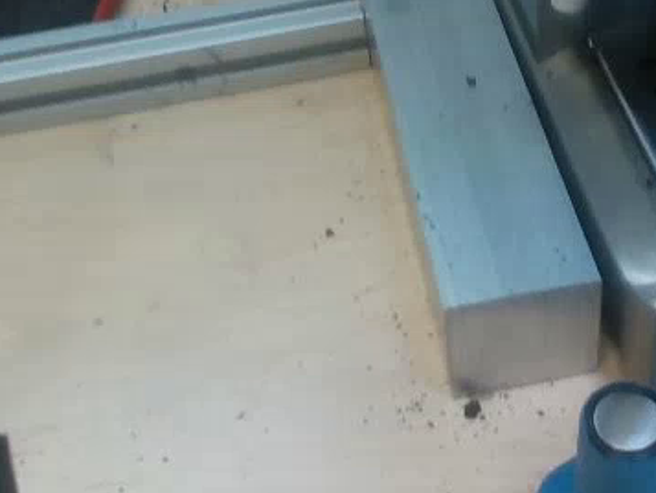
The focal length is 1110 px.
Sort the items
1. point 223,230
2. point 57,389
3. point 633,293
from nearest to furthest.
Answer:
point 633,293
point 57,389
point 223,230

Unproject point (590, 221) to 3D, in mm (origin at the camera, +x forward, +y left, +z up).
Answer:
(360, -86, 8)

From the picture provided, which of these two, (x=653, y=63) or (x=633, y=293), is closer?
(x=633, y=293)

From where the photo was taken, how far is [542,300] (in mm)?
346

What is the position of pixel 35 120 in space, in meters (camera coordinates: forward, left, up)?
(0.502, 0.127, 0.055)

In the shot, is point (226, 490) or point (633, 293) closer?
point (633, 293)

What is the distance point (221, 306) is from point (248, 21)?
146 millimetres

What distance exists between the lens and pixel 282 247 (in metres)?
0.44

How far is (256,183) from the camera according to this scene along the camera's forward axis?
0.46m

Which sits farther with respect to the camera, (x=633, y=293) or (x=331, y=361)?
(x=331, y=361)

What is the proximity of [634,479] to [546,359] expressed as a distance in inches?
3.22

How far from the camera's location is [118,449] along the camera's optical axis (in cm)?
38.5

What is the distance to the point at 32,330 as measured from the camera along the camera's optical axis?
1.400ft

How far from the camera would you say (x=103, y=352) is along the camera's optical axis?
0.41m

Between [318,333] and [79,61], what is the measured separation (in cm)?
17.2

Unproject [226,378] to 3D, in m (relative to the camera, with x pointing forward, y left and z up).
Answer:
(0.398, 0.035, -0.046)

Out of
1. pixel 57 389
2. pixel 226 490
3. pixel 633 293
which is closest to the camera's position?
pixel 633 293

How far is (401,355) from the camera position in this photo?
393 mm

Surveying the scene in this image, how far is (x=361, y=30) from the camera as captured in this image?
0.49 metres

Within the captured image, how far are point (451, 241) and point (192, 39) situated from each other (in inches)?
7.26

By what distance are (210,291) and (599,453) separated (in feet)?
0.61

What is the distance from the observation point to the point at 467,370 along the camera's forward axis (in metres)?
0.37
